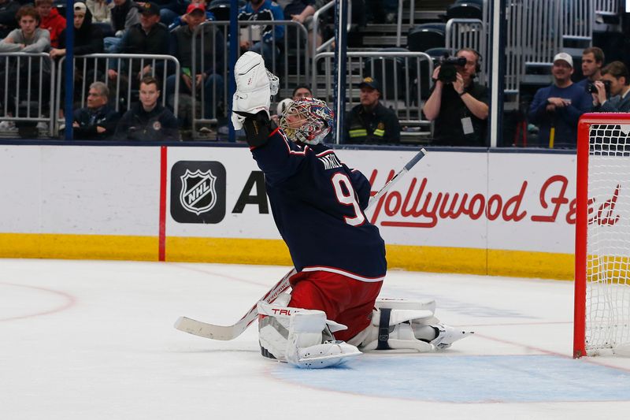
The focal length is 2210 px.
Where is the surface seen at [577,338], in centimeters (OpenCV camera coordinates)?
(107, 52, 904)

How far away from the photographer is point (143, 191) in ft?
54.3

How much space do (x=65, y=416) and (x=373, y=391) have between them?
132 centimetres

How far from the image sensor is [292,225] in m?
8.93

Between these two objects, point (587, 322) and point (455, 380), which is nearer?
point (455, 380)

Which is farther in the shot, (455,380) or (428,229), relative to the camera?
(428,229)

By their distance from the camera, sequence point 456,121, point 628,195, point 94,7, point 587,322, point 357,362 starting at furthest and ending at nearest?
point 94,7 > point 456,121 > point 628,195 > point 587,322 > point 357,362

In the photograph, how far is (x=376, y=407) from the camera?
7008 mm

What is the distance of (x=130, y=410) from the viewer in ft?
22.3

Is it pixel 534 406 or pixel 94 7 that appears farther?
pixel 94 7

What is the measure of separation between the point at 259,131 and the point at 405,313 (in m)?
1.50

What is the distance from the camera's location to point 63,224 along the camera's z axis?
54.6 feet

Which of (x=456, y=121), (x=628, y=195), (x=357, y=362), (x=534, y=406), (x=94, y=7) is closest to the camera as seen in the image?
(x=534, y=406)

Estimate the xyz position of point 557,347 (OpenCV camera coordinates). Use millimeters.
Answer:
(1068, 606, 9734)

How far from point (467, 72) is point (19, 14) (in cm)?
457

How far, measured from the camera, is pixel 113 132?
57.3 feet

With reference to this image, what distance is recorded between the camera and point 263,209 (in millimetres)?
16406

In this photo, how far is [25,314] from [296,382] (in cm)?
356

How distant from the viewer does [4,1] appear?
20656mm

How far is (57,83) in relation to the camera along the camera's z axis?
1803 centimetres

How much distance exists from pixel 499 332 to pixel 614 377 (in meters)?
2.33

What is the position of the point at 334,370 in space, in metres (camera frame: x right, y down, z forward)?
(0.07, 0.61, 8.37)

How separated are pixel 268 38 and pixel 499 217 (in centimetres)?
396
